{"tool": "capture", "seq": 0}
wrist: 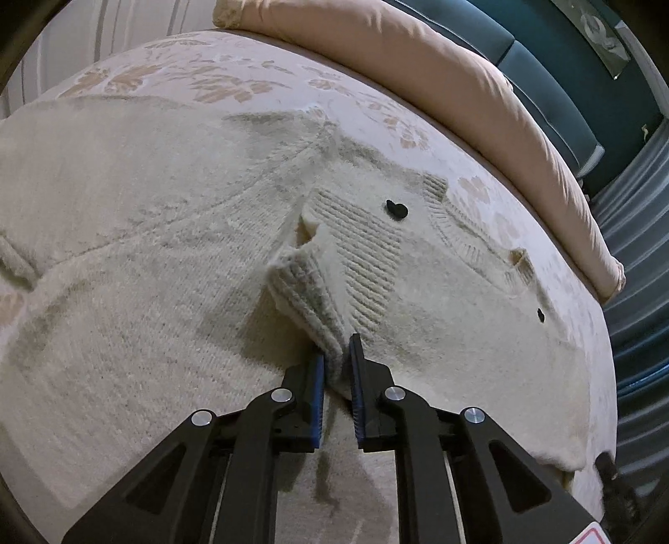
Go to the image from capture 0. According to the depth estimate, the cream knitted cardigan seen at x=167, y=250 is 4 inches from the camera.
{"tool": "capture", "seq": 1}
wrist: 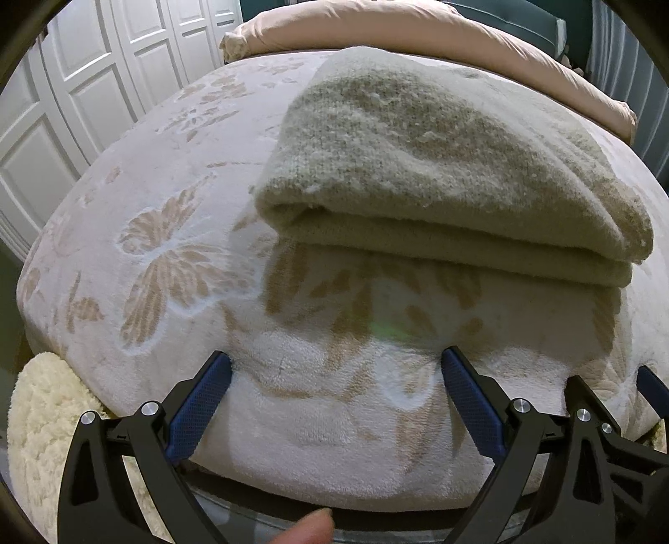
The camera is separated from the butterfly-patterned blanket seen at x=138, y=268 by 5 inches.
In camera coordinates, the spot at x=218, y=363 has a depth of 4 inches.
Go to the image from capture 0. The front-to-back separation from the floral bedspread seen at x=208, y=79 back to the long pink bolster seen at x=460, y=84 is 7 inches.
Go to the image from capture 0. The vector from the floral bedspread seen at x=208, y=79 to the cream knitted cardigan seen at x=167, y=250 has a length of 8 inches.
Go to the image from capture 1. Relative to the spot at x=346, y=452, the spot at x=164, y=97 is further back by 29 inches.
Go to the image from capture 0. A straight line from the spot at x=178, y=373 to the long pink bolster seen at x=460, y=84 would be 23 inches long.
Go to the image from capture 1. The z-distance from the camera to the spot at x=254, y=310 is 4 inches.
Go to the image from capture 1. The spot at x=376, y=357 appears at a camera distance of 4 inches.
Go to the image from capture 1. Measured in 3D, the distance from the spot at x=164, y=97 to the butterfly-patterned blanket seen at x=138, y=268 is 54 inches.
